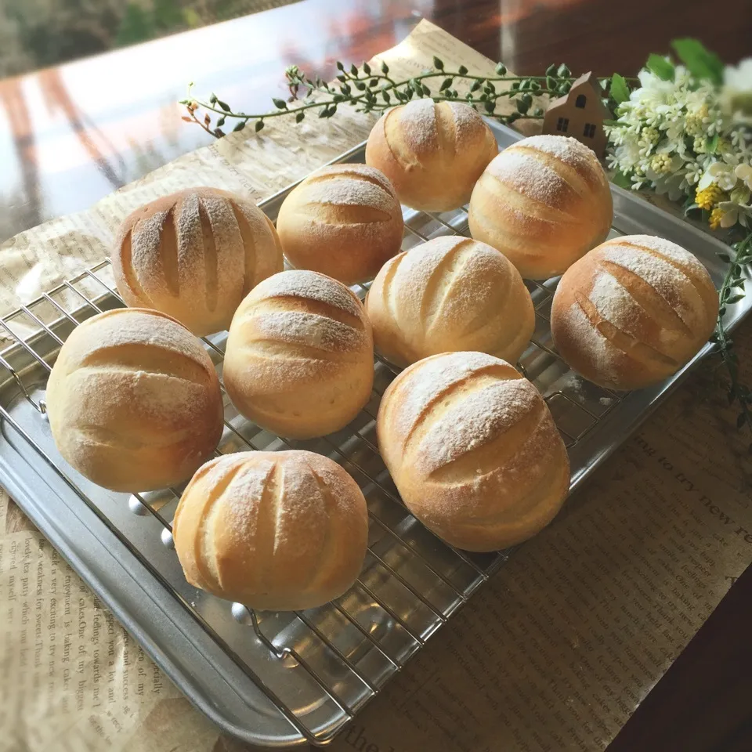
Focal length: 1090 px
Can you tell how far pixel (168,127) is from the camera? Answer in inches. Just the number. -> 25
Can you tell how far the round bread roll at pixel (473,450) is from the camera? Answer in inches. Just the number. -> 16
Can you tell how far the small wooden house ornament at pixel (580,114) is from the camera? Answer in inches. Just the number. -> 23
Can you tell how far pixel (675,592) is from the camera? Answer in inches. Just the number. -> 17
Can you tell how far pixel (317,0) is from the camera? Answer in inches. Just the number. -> 29
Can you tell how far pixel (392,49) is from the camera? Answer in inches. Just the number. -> 27
